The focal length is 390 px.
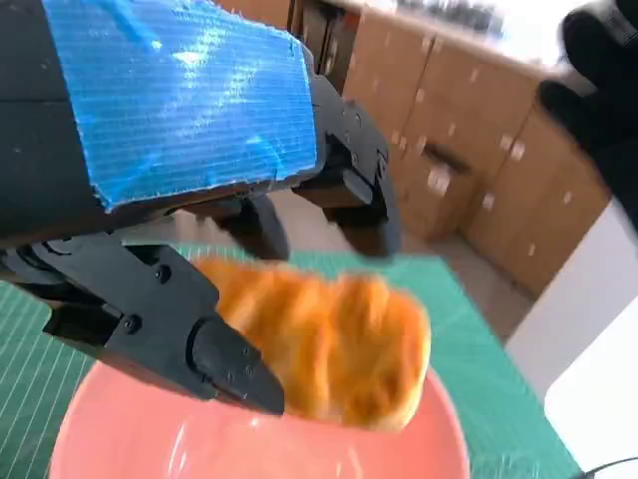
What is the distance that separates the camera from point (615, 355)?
84.1 cm

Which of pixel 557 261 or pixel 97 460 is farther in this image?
pixel 557 261

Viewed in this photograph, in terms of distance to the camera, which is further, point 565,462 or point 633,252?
point 633,252

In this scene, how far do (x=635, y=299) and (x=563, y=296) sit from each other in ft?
0.44

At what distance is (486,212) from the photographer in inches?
69.40

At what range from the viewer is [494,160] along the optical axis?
1.69 m

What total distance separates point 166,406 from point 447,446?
165 mm

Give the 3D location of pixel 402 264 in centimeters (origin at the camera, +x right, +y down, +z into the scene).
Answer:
(10.9, 3.0, 50.5)

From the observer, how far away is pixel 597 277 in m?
0.82

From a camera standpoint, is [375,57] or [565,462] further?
[375,57]

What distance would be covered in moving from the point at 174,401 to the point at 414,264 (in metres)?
0.35

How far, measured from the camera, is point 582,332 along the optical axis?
0.87m

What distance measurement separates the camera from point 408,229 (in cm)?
185.7

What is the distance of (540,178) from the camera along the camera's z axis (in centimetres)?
154.7

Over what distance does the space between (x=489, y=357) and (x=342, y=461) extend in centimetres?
21.5

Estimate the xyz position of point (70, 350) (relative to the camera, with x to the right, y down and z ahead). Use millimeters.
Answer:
(-196, 86, 308)

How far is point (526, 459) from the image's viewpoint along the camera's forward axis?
0.32 metres

